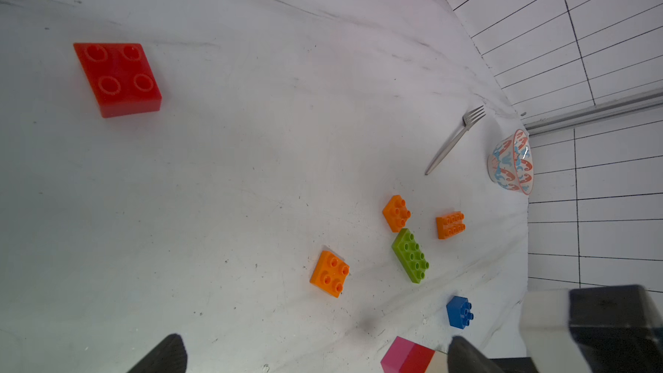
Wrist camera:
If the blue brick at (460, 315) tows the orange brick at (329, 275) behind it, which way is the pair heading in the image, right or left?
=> right
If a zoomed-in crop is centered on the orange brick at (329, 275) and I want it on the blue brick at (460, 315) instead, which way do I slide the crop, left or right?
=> right
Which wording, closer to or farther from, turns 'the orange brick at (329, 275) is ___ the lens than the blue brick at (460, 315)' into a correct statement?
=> closer to
